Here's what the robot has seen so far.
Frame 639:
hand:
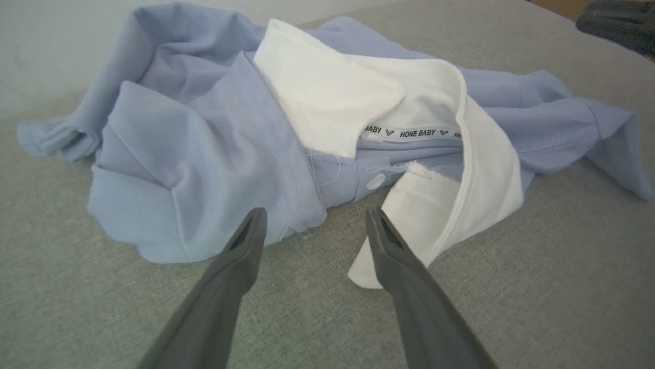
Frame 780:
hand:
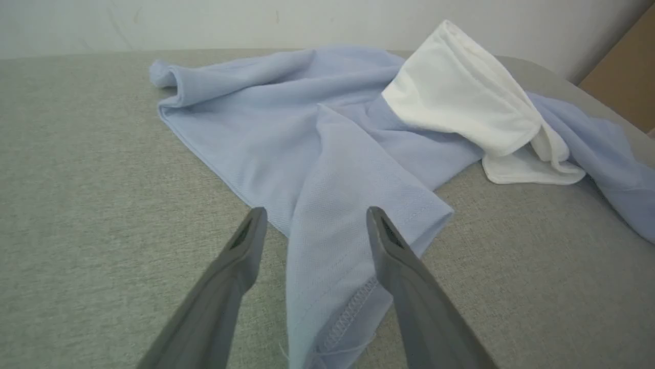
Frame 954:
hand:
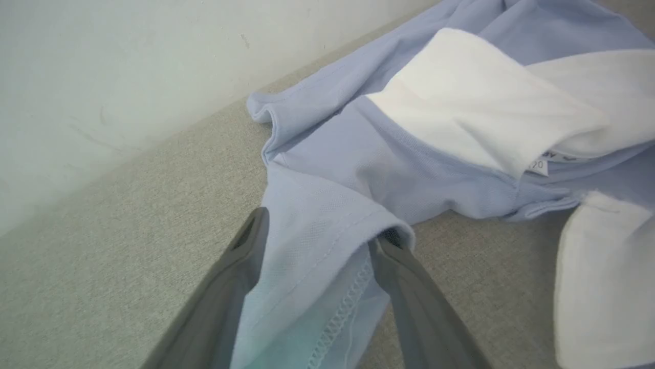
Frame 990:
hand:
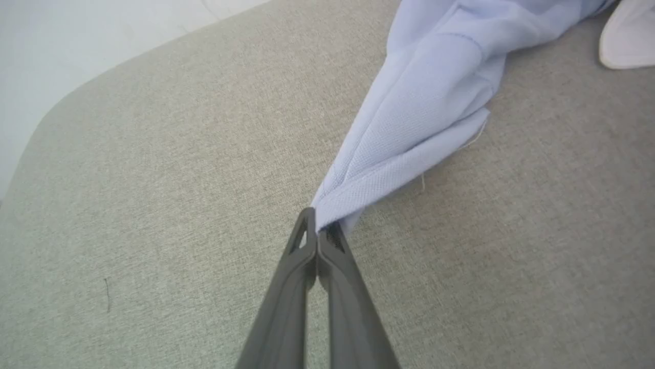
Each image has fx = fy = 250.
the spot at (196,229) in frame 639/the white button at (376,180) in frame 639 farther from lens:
The white button at (376,180) in frame 639.
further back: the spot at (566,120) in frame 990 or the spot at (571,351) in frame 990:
The spot at (566,120) in frame 990.
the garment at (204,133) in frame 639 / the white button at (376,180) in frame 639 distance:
10 cm.
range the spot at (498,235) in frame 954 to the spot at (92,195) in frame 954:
35 cm.
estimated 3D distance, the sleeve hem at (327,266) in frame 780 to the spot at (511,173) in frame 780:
20 cm.
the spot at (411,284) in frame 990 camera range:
13 cm.
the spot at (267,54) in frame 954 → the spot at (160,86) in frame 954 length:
16 cm.
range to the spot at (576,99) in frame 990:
15 cm.
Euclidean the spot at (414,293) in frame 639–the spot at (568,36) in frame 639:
51 cm.
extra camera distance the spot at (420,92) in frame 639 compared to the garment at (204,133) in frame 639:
2 cm.
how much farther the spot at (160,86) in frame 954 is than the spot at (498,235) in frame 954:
21 cm.
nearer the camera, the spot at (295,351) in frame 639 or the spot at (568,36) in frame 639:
The spot at (295,351) in frame 639.
